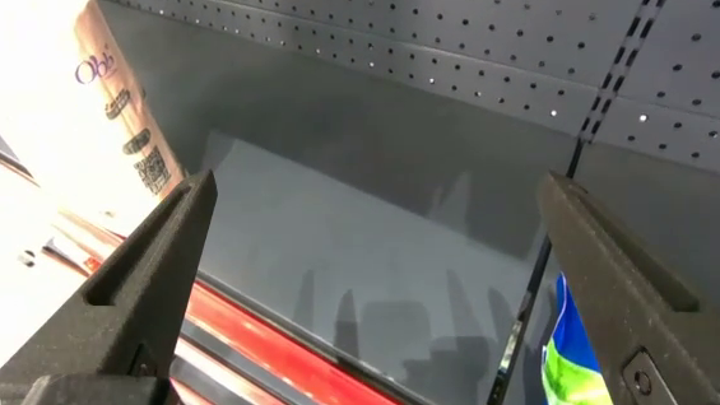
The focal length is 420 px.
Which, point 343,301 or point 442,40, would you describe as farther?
point 442,40

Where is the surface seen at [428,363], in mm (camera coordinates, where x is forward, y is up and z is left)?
(279, -107, -45)

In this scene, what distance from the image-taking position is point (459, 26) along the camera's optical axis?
0.386m

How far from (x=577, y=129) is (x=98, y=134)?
1.325 ft

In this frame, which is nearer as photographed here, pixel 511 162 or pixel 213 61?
pixel 511 162

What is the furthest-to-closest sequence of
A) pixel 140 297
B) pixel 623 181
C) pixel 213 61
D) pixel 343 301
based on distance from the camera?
pixel 213 61
pixel 623 181
pixel 343 301
pixel 140 297

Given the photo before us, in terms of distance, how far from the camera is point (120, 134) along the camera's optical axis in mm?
275

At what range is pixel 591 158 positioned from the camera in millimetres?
389

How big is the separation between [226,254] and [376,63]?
26.6 centimetres

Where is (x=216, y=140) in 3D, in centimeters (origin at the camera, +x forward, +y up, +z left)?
(41.8, 6.3, 14.7)

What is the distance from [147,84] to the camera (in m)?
0.483

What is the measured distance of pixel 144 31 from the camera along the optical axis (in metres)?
0.562

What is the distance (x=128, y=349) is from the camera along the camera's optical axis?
0.235 ft

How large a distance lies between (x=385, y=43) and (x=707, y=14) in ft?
0.853

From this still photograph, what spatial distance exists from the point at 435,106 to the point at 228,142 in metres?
0.217

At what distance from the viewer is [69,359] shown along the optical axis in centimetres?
6.4

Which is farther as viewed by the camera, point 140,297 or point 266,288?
point 266,288

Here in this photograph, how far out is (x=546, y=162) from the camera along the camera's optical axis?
1.267 feet

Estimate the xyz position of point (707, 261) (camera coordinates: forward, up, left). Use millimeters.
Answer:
(319, -44, -258)

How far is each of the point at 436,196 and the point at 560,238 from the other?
0.817 ft

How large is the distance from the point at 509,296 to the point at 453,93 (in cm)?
22.9

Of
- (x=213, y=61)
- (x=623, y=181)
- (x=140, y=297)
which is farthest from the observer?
(x=213, y=61)

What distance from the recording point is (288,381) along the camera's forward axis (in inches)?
11.98
